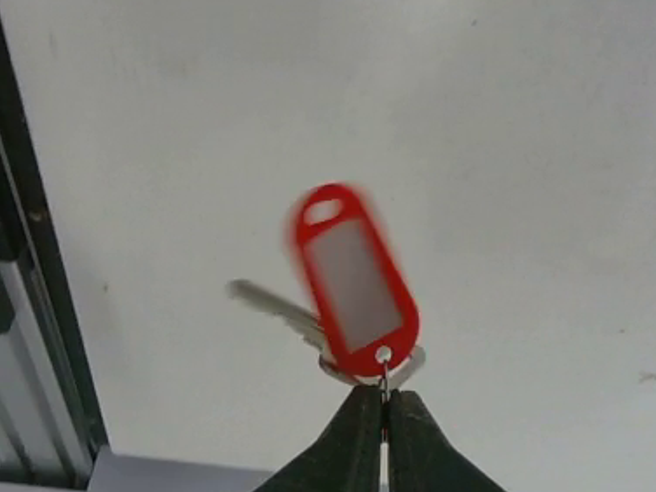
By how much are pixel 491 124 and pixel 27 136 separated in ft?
0.599

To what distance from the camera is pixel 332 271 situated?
15.6 centimetres

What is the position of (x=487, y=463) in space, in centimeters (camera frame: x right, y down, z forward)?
(11.3, 15.4, 46.7)

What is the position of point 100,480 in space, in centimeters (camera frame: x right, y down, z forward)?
(-17.6, 18.3, 53.8)

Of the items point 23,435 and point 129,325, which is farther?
point 23,435

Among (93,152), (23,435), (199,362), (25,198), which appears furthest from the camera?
(23,435)

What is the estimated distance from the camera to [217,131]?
0.905 ft

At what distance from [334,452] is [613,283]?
0.852 ft

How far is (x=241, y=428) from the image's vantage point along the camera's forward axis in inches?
17.93

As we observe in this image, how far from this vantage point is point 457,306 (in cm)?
34.2

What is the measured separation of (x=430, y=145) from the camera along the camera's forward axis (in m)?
0.271

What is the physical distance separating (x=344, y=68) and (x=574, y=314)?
0.583 feet

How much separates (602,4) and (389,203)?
11.3cm

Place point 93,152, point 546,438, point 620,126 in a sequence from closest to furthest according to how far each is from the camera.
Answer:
point 620,126 < point 93,152 < point 546,438

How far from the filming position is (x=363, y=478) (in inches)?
3.50

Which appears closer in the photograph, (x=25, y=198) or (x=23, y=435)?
(x=25, y=198)

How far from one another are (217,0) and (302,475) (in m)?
0.187

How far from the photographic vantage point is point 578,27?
22.8cm

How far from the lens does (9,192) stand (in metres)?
0.314

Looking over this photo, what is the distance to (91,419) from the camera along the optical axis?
485mm

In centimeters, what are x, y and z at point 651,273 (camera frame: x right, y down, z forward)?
(15.3, 1.2, 31.0)

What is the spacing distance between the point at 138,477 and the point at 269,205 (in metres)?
0.335
